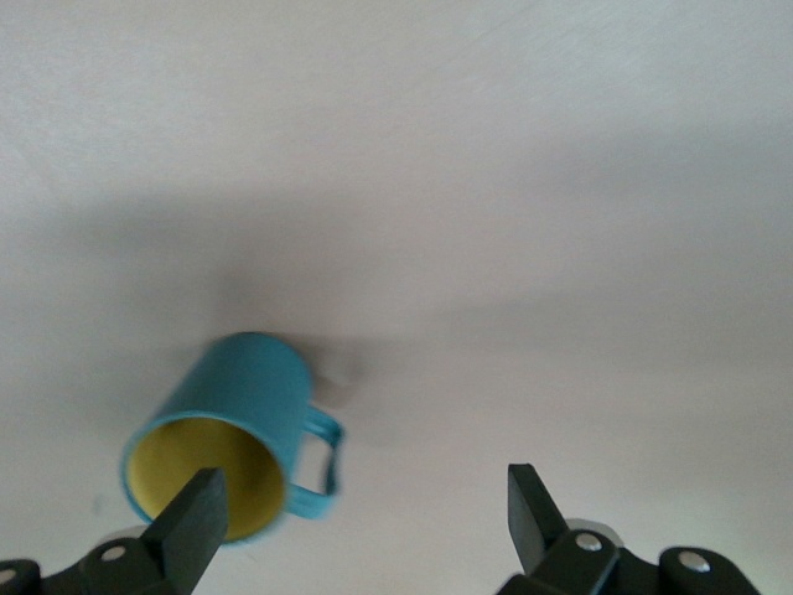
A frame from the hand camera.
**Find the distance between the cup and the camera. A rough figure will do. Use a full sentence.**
The z-distance from the camera to the cup is 213 mm.

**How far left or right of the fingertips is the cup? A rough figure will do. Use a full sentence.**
The sideways correction needed to align the end effector with the cup is 60 mm left.

